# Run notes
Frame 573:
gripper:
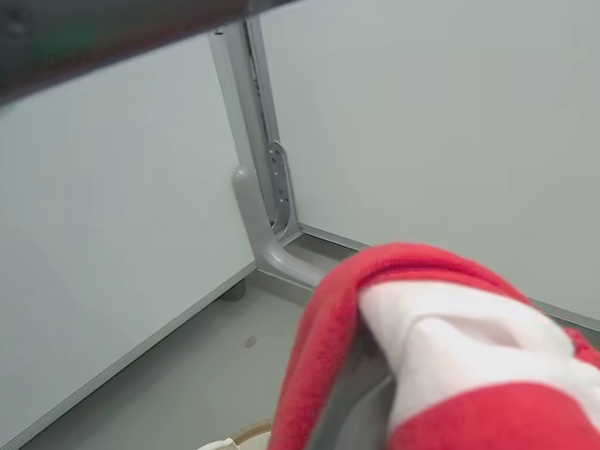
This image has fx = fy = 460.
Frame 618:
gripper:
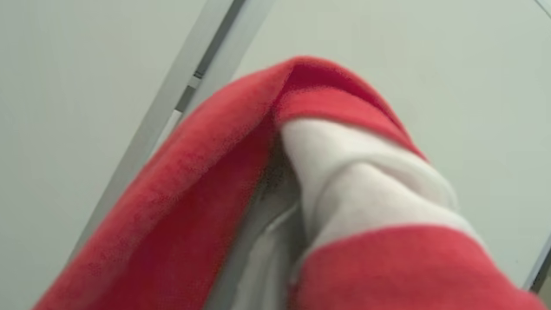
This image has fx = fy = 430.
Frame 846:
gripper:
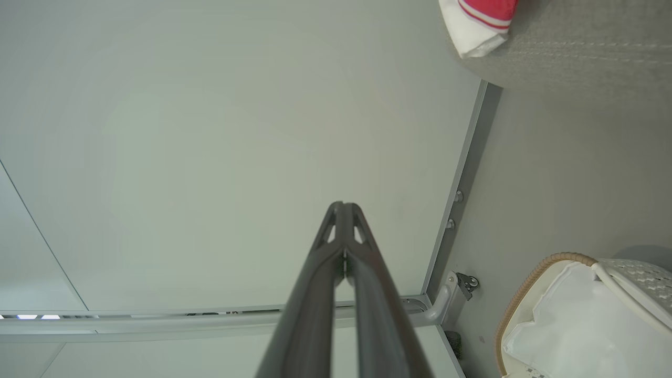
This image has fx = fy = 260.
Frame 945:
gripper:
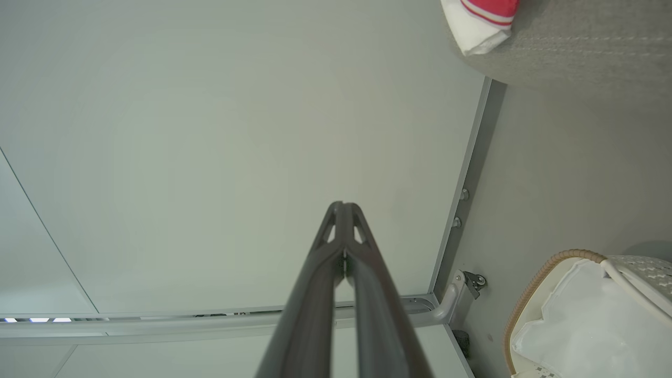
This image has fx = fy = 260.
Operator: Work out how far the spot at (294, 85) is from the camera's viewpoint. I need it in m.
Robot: 0.575 m
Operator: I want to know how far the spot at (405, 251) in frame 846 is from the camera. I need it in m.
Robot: 0.836 m
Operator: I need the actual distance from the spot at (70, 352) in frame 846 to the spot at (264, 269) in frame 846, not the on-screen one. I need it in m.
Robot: 0.586 m
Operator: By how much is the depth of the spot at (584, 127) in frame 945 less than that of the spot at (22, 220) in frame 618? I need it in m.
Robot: 0.142 m
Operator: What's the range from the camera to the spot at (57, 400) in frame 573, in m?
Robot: 0.600 m
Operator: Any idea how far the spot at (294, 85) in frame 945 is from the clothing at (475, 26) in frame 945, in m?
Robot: 0.437 m
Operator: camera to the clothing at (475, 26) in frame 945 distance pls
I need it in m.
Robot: 0.201 m
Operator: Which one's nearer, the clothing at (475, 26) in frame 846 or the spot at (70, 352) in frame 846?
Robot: the clothing at (475, 26) in frame 846
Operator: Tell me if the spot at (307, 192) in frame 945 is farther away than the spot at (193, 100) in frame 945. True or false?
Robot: true
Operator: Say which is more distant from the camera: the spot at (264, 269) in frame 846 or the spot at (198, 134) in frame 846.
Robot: the spot at (264, 269) in frame 846
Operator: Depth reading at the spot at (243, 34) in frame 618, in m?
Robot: 0.619 m
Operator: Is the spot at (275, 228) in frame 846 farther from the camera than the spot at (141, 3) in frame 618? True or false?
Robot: true
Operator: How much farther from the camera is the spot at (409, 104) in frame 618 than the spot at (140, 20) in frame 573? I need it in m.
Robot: 0.686 m
